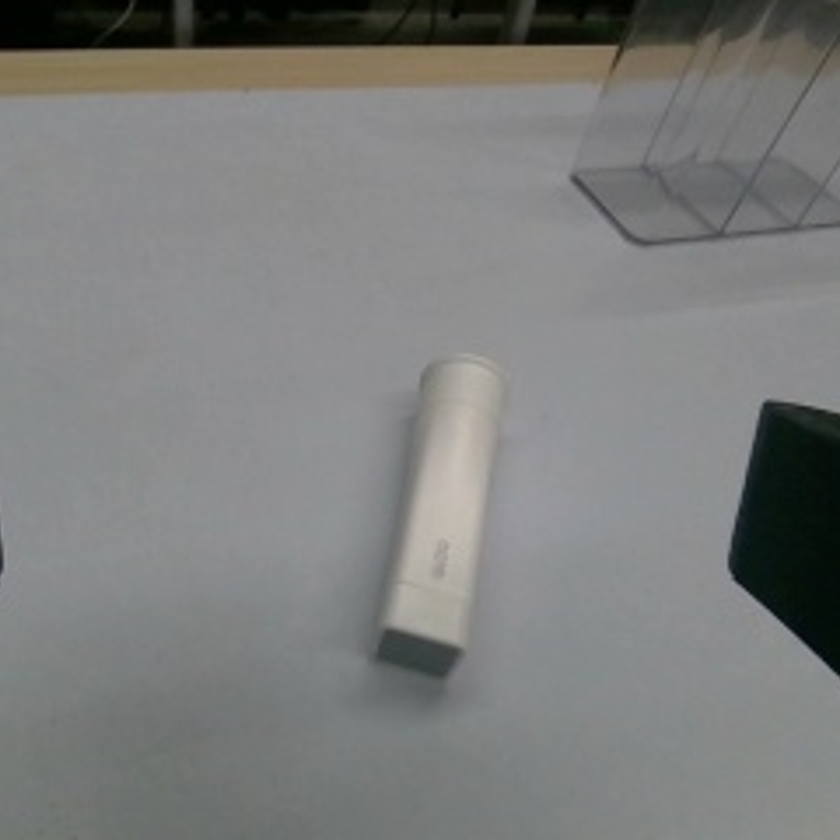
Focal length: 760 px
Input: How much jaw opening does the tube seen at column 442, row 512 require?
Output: 2.0 cm
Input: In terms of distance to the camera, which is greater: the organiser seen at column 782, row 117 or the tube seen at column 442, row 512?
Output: the organiser
